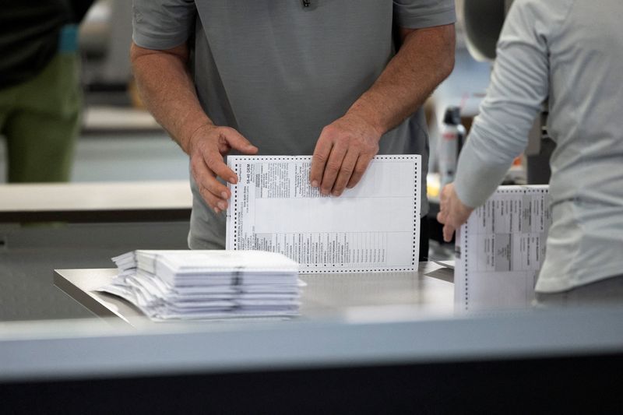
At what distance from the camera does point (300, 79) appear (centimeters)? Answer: 276.6 centimeters
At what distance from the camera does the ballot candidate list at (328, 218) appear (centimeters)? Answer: 258.8 centimeters
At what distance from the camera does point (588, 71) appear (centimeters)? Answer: 216.6 centimeters
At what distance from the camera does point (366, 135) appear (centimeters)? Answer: 258.6 centimeters
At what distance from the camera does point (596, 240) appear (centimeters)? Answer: 215.6 centimeters
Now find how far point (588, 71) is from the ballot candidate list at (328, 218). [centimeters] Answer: 59.2 centimeters
